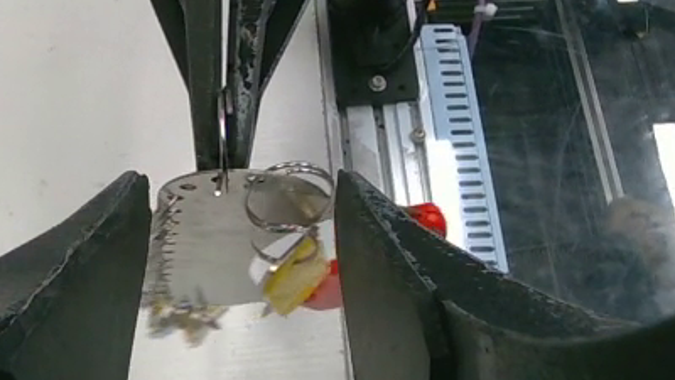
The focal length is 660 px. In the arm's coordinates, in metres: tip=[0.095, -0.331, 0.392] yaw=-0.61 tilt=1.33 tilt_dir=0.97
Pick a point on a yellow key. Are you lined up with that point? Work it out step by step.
Yellow key: pixel (291, 281)
Spot straight below the gripper: (249, 210)
Gap right in the picture ≈ 0.010 m
Gap up in the picture ≈ -0.014 m
Picture right, in the arm's axes = (cos(yaw), sin(yaw)) = (cos(-0.61), sin(-0.61)) = (0.820, -0.573)
Picture up, in the arm's axes = (-sin(yaw), cos(yaw)) = (0.573, 0.820)
Move = gap right * picture right + gap up * picture up = 0.010 * (0.820, -0.573) + (-0.014) * (0.573, 0.820) = (0.000, -0.017) m
New position = tip + move = (0.095, -0.331) + (0.000, -0.017) = (0.095, -0.348) m
Distance to move = sqrt(0.000^2 + (-0.017)^2) = 0.017 m
Lined up (within 0.02 m)? 0.017 < 0.02, so yes
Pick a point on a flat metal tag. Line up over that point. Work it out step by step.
Flat metal tag: pixel (196, 247)
Spot straight below the gripper: (249, 210)
Gap right in the picture ≈ -0.014 m
Gap up in the picture ≈ -0.008 m
Picture right, in the arm's axes = (cos(yaw), sin(yaw)) = (cos(-0.61), sin(-0.61)) = (0.820, -0.573)
Picture up, in the arm's axes = (-sin(yaw), cos(yaw)) = (0.573, 0.820)
Move = gap right * picture right + gap up * picture up = -0.014 * (0.820, -0.573) + (-0.008) * (0.573, 0.820) = (-0.016, 0.001) m
New position = tip + move = (0.095, -0.331) + (-0.016, 0.001) = (0.079, -0.330) m
Distance to move = sqrt((-0.016)^2 + 0.001^2) = 0.016 m
Already lined up (within 0.02 m)? 0.016 < 0.02, so yes
